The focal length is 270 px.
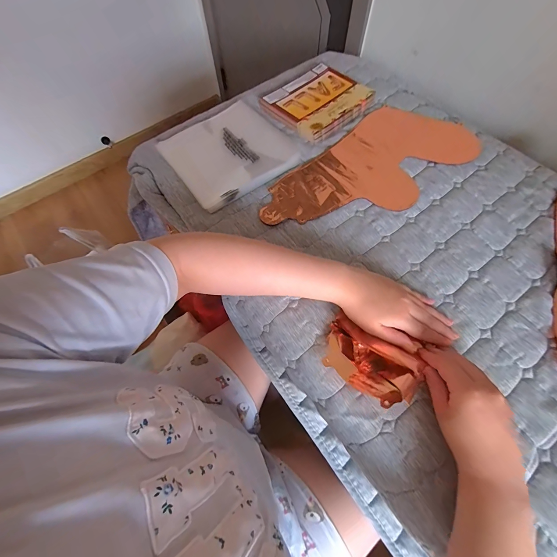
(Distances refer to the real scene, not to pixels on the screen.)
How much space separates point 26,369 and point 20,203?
5.156ft

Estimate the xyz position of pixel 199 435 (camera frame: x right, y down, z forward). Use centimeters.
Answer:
(-8.6, 17.0, 29.1)

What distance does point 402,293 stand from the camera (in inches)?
14.55

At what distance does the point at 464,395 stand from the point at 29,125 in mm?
1643

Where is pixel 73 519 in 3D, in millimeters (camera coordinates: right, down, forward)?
(-128, 150, 166)

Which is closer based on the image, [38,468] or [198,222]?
[38,468]

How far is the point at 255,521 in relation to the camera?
0.862 ft

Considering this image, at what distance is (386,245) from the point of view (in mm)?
444

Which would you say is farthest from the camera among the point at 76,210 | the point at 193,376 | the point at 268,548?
the point at 76,210

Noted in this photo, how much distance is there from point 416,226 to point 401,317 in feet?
0.630

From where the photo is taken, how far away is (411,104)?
0.593 metres

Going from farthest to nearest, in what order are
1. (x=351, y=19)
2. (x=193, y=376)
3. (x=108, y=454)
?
(x=351, y=19)
(x=193, y=376)
(x=108, y=454)

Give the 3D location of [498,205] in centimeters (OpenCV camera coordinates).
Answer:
(38.5, -12.8, 46.9)

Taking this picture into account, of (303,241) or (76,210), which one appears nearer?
(303,241)

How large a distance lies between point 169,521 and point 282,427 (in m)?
0.662

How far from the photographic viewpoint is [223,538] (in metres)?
0.227

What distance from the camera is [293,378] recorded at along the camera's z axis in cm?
39.9

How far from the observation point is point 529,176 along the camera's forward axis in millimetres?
489

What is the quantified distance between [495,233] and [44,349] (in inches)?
23.94

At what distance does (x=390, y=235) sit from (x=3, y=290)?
48.1 centimetres

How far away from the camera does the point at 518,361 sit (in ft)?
1.182

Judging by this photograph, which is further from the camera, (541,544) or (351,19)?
(351,19)

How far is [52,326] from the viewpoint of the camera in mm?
221
